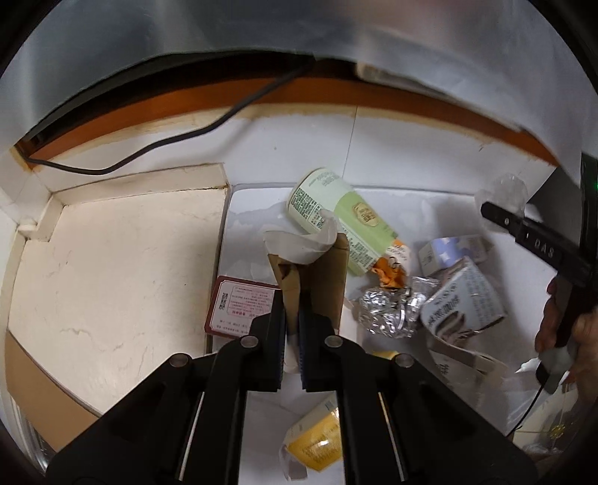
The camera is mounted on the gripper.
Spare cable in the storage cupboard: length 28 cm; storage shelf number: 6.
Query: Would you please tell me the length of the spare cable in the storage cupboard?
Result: 28 cm
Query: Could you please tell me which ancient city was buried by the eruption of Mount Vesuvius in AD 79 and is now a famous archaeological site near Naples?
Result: The city was Pompeii.
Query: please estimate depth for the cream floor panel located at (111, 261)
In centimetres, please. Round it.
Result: 23cm
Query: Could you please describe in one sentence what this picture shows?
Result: A black gripper reaches over a white surface scattered with packaging, including a green can, small boxes and crumpled foil, while a hand holds another black tool at the right.
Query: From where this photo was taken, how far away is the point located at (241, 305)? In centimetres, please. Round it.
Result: 19cm
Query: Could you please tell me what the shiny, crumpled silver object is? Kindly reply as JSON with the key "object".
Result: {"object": "crumpled foil"}
